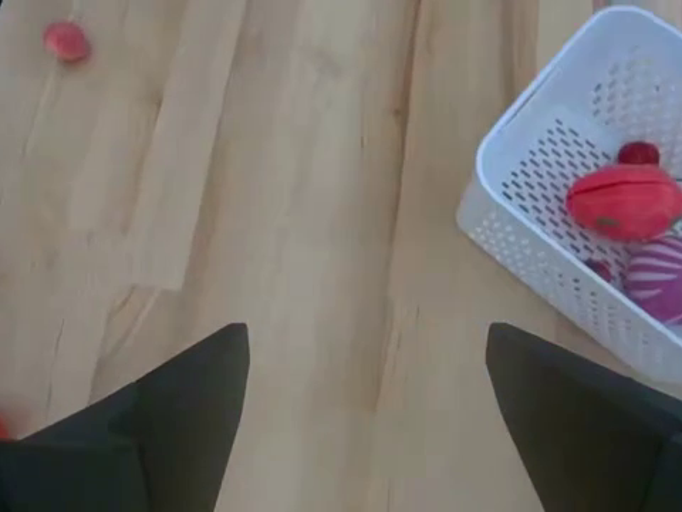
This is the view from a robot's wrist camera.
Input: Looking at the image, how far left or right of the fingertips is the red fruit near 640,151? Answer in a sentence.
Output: The left/right displacement of the red fruit near 640,151 relative to the tool tip is 19.7 centimetres right.
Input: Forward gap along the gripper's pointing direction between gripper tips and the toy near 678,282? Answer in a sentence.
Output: Along where the gripper points, the separation between its tips and the toy near 678,282 is 14.6 centimetres.
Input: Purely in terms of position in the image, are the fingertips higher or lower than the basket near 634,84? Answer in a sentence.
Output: In the image, the fingertips appear lower than the basket near 634,84.
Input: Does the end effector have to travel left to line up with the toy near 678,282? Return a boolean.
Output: false
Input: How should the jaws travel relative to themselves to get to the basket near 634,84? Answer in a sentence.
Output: In the end effector's own frame, reaching the basket near 634,84 takes a move of 18.2 centimetres right, 5.8 centimetres up and 21.6 centimetres forward.
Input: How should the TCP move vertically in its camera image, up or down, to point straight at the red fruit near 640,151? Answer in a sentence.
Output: In image space, the end effector points at the red fruit near 640,151 after moving up.
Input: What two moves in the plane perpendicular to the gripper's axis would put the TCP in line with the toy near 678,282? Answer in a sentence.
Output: To center the toy near 678,282 on the tool axis, the gripper moves 18.9 centimetres right and 4.9 centimetres down.
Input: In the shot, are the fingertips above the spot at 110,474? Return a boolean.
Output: True.
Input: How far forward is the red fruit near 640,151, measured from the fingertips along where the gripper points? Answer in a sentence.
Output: Projected onto the approach axis, the distance from the fingertips to the red fruit near 640,151 comes to 21.8 centimetres.
